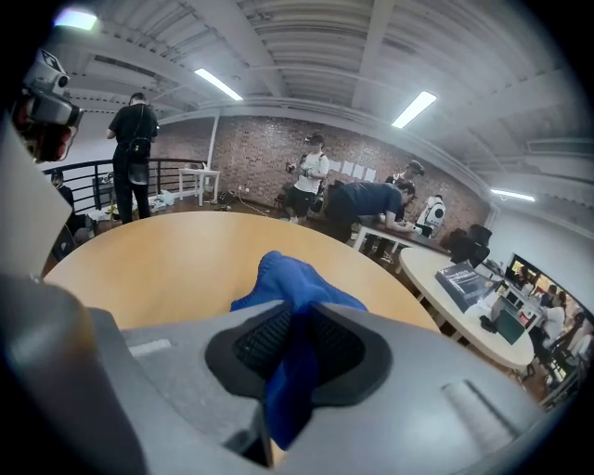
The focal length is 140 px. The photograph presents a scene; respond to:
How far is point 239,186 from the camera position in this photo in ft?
11.355

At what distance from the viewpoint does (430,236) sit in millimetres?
2052

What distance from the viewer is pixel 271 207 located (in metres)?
3.495

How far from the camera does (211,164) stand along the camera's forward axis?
3.337 m

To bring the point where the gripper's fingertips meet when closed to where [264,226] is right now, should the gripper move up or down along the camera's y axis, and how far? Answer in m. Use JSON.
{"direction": "up", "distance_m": 0.084}

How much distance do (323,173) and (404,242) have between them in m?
1.332

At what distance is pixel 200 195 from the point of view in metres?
2.460

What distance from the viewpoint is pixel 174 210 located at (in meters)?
2.092

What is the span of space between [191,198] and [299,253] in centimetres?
373.4

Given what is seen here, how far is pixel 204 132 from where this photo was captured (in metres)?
2.915

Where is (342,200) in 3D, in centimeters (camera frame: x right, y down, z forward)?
(35.8, -29.4, 117.4)

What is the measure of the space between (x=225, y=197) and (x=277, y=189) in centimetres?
127.4

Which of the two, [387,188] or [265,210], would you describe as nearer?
[387,188]

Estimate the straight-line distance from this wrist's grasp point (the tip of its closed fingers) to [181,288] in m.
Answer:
0.236

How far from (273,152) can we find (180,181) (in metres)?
2.246

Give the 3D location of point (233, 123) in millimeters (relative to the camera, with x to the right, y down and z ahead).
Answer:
(-1774, -2906, 2880)

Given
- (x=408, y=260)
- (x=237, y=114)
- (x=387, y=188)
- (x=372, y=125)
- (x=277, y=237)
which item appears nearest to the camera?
(x=277, y=237)

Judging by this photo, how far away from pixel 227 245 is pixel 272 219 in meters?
0.312

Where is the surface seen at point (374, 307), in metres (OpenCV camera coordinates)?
(0.169, 0.169, 0.278)

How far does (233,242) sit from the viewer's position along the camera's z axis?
395mm

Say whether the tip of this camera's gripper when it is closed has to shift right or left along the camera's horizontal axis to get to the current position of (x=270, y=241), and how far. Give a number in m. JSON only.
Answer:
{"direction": "left", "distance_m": 0.095}

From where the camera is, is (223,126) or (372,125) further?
(223,126)

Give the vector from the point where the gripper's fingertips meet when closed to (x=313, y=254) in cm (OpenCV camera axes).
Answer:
(4.7, 1.3, 34.1)

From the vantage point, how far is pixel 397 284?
383 mm

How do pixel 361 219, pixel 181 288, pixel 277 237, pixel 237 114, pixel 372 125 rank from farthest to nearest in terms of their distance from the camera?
1. pixel 237 114
2. pixel 372 125
3. pixel 361 219
4. pixel 277 237
5. pixel 181 288

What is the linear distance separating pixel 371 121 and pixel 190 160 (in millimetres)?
4161

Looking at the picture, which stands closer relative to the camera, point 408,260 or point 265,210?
point 408,260
